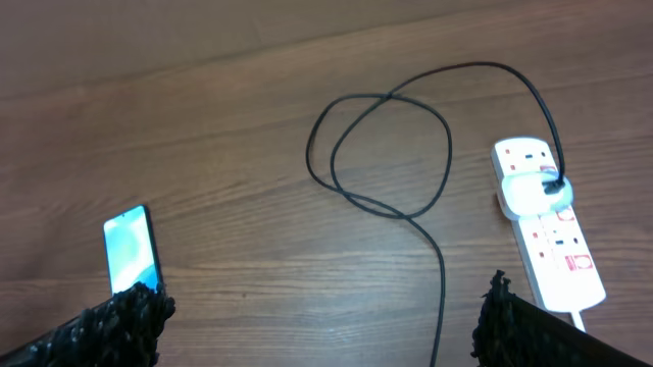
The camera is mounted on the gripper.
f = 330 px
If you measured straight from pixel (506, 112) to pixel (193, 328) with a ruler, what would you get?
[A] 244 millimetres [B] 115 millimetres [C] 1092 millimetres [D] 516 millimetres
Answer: D
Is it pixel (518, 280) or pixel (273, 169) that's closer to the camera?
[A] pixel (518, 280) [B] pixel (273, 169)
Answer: A
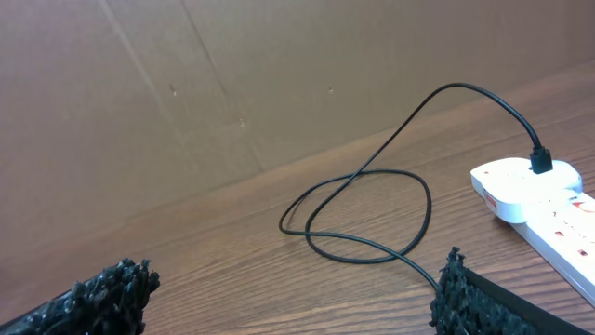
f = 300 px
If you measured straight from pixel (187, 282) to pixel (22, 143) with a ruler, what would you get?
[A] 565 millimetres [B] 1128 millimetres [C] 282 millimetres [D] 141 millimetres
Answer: A
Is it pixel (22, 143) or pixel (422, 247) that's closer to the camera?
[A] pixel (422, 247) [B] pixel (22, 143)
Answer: A
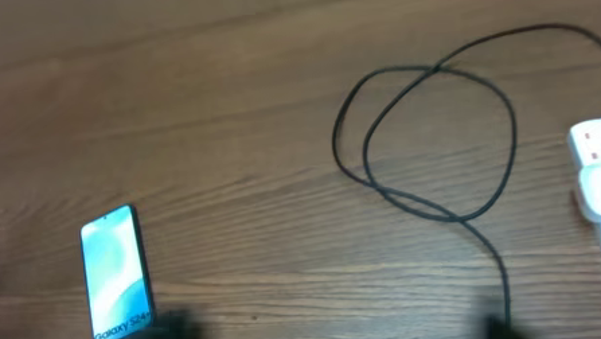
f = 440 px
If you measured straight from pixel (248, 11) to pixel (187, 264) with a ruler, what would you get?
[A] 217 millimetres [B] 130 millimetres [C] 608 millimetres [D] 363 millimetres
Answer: D
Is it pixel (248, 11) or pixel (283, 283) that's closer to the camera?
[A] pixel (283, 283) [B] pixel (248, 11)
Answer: A
